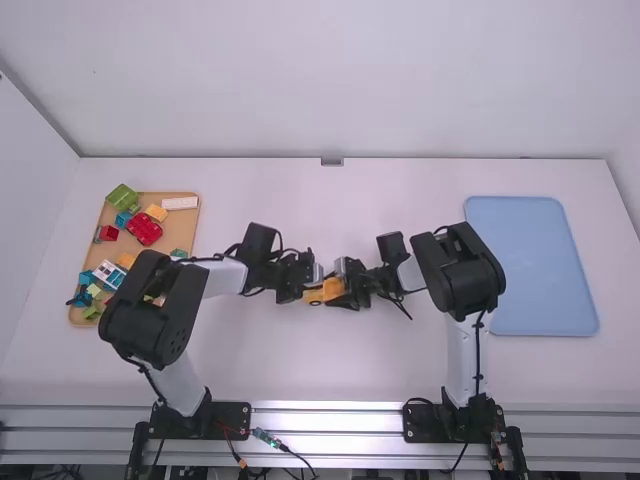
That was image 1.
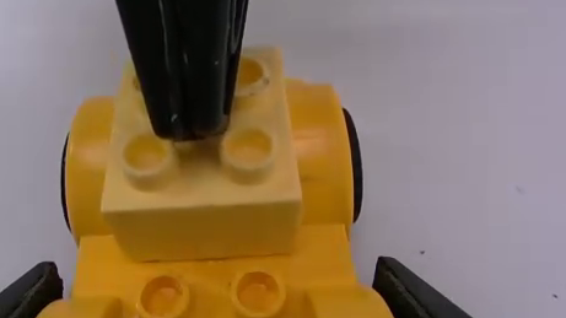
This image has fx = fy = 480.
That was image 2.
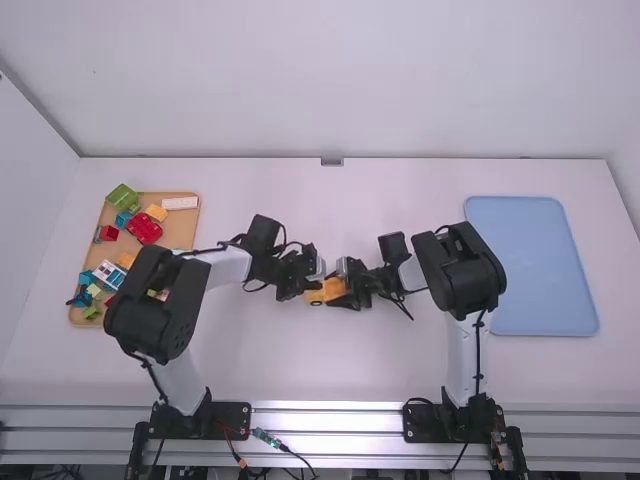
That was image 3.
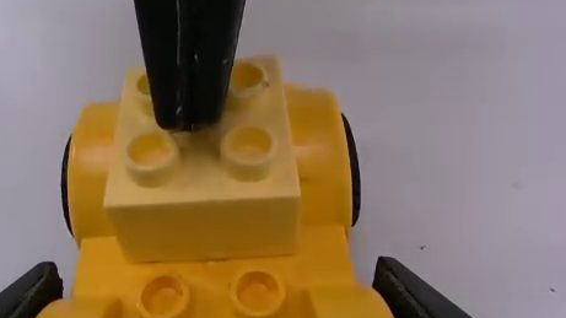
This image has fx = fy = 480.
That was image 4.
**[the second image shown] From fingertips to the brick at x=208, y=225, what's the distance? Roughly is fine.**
Roughly 19 millimetres.

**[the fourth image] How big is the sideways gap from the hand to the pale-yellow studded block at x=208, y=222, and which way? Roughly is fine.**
It comes to 2 millimetres to the left.

